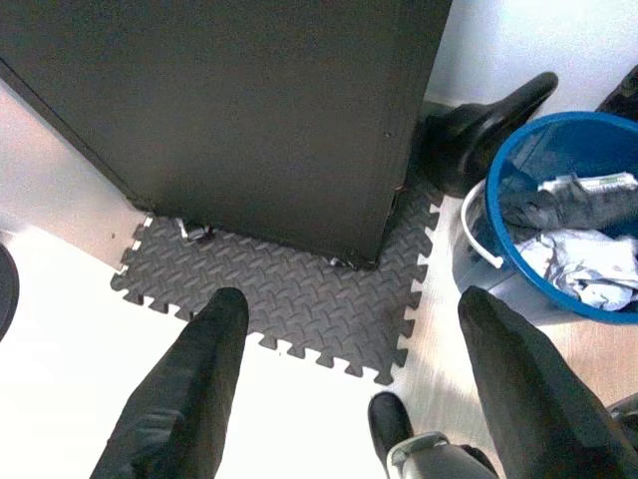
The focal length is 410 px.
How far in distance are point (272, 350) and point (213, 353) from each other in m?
0.68

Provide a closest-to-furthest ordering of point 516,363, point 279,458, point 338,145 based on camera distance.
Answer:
point 516,363 → point 338,145 → point 279,458

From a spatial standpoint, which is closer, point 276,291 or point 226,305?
point 226,305

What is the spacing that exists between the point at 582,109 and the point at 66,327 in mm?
1041

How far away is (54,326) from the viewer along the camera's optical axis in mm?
759

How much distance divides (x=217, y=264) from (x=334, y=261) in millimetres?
218

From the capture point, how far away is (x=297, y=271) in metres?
0.75

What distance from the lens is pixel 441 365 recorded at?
0.71 meters

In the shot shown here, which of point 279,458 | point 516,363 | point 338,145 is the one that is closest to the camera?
point 516,363

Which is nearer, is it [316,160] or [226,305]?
[226,305]

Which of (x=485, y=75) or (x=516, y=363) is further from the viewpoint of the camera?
(x=485, y=75)

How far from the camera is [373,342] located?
712 mm

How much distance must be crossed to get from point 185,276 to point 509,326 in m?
0.74

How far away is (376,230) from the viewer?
583 mm

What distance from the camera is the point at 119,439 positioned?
2.48 inches

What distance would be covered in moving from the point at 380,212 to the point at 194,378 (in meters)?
0.47

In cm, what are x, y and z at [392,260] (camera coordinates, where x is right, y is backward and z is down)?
(13.0, -75.9, 4.5)

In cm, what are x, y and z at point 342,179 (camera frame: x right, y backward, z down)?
(2.3, -47.4, -6.7)

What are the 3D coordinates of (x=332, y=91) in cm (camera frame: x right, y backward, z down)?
(0.9, -34.5, -12.3)

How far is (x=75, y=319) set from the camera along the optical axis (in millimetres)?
761

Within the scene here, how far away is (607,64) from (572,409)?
79.6 cm

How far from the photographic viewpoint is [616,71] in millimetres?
670

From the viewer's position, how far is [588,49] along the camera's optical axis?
65.1cm
